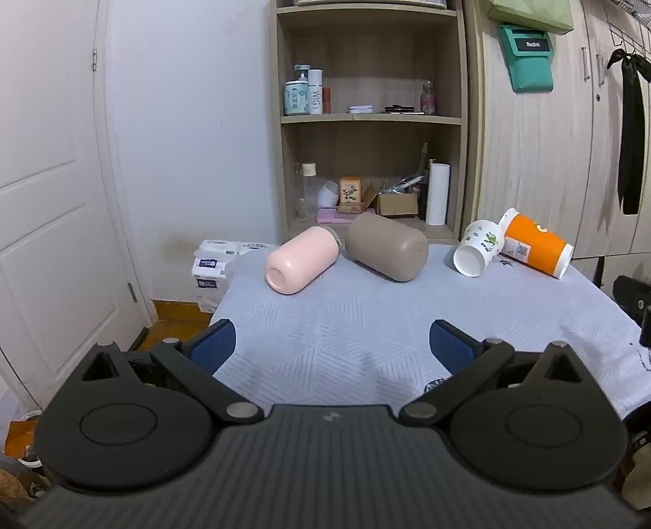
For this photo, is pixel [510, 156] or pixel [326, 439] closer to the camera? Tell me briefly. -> Pixel [326, 439] is closer.
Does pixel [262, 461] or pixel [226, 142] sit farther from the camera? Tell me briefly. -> Pixel [226, 142].
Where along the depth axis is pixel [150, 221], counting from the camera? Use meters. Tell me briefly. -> I'd say 1.214 metres.
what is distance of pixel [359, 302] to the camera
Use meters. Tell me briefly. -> Pixel [359, 302] sits about 0.372 metres away.
